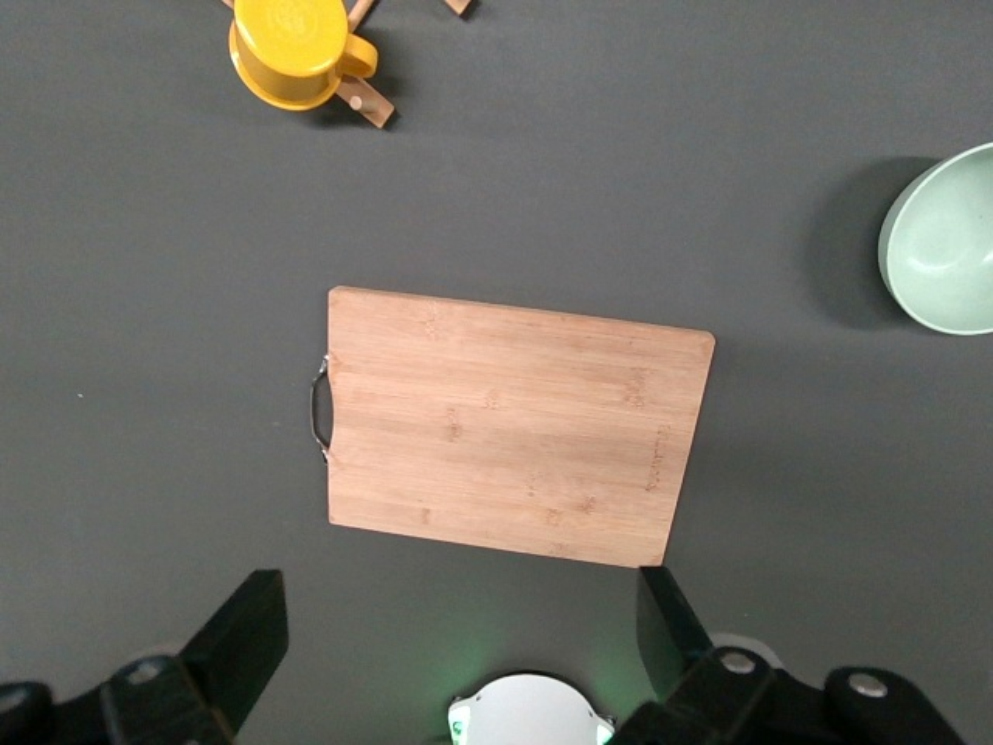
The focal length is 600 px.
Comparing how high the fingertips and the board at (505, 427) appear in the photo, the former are lower.
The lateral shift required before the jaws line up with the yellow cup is 11.6 cm left.
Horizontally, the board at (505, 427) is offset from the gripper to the right.
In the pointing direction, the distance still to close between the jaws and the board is 38.1 cm.
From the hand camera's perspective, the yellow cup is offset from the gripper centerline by 24.7 cm up.
